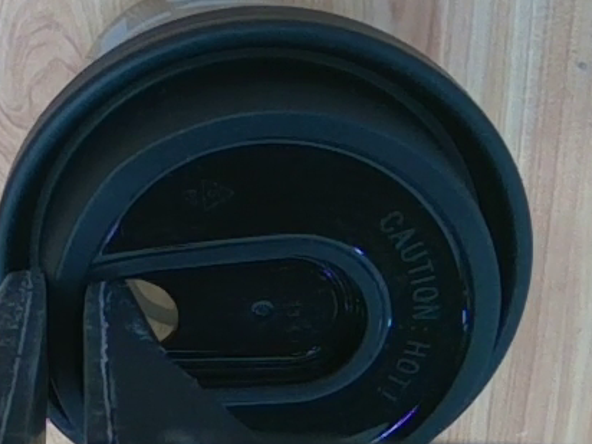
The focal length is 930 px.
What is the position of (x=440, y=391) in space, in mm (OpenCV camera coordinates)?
(22, 28, 163)

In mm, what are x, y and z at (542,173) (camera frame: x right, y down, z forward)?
(67, -14, 286)

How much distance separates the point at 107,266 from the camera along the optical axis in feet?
0.47

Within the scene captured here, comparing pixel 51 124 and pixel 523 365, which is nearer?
pixel 51 124

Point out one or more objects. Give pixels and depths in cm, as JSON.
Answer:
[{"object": "black lid", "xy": [276, 260], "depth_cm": 15.1}]

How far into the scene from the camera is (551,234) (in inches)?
11.65

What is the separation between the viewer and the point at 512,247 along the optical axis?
165 millimetres

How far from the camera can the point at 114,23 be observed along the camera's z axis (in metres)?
0.23

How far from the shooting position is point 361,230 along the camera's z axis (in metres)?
0.15

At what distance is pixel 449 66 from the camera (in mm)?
266

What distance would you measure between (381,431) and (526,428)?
0.571 feet

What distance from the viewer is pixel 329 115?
0.14m

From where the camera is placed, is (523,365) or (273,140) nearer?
(273,140)

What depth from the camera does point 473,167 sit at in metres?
0.16

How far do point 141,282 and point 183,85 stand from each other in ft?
0.10

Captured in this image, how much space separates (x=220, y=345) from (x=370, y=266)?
2.7 centimetres

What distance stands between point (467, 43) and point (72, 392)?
165 mm
